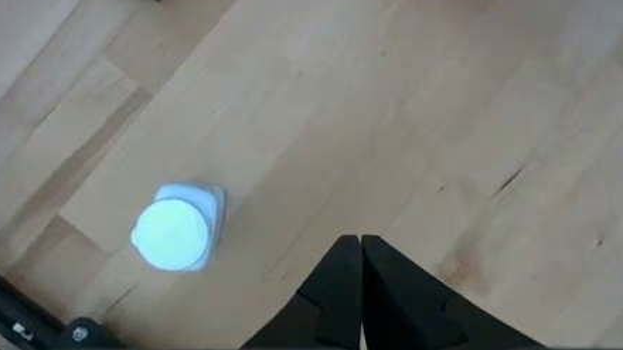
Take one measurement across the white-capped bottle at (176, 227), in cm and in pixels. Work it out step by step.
True size ≈ 5.1 cm
Opposite edges: (170, 271), (183, 183)
Apparent size = sqrt((183 - 170)^2 + (271 - 183)^2) = 89 px
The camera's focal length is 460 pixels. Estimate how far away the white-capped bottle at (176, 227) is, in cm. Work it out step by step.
Depth = focal length * true size / apparent size = 460 * 5.1 / 89 = 26.4 cm
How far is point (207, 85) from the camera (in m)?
0.328
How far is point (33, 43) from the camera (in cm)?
31.6
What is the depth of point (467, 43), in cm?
34.2
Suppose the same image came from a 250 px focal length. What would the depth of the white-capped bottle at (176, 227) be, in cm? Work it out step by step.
Depth = focal length * true size / apparent size = 250 * 5.1 / 89 = 14.3 cm
